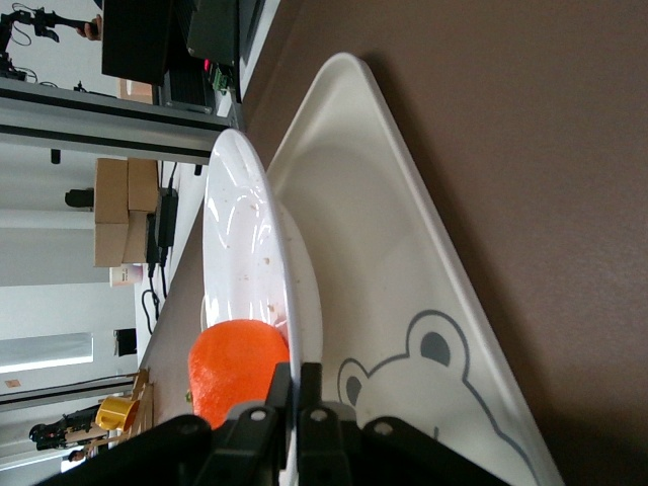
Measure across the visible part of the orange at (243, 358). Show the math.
Physical span ~ 5.3 cm
Edges: (190, 390), (282, 337)
Span in the image = sqrt((282 - 190)**2 + (390 - 337)**2) = 106 px
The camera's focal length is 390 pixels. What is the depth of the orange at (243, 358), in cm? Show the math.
Depth = focal length * physical span / span in the image = 390 * 5.3 / 106 = 19.5 cm
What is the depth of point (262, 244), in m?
0.233
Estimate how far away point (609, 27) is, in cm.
11.6
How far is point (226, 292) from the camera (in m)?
0.273
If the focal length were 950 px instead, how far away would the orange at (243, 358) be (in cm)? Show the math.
Depth = focal length * physical span / span in the image = 950 * 5.3 / 106 = 47.5 cm
